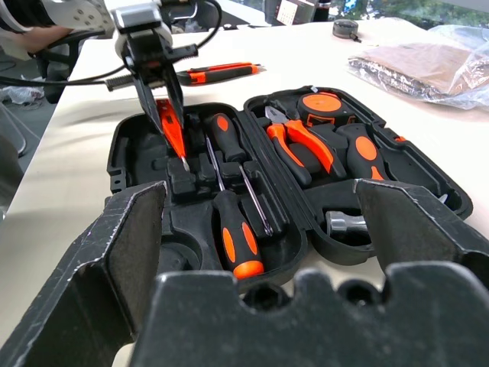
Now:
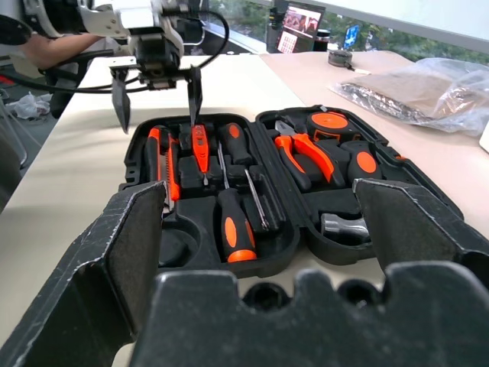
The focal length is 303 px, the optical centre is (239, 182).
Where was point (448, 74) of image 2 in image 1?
[464, 43]
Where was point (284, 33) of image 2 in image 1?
[283, 1]
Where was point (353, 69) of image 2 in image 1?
[360, 40]
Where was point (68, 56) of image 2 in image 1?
[57, 38]
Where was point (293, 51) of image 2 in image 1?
[294, 21]
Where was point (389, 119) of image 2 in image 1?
[401, 97]
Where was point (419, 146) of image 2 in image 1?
[433, 125]
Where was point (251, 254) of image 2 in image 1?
[258, 265]
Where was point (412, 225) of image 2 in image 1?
on the gripper
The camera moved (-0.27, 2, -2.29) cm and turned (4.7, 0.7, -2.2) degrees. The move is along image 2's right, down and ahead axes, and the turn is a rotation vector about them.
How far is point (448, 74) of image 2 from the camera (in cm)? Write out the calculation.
Match in image 1: (464, 43)
Lens distortion: small
With the camera's turn undone = (464, 43) rotated by (-4.7, -0.7, 2.2) degrees = (456, 81)
Shift in x = 456 - 448 = 8 px, too small to triangulate
Depth by eye ≈ 53.6 cm
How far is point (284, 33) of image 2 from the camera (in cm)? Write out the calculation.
Match in image 1: (283, 1)
Lens distortion: small
With the camera's turn undone = (283, 1) rotated by (-4.7, -0.7, 2.2) degrees = (284, 35)
Shift in y = 35 - 33 = 2 px, too small to triangulate
Depth by eye ≈ 116.9 cm
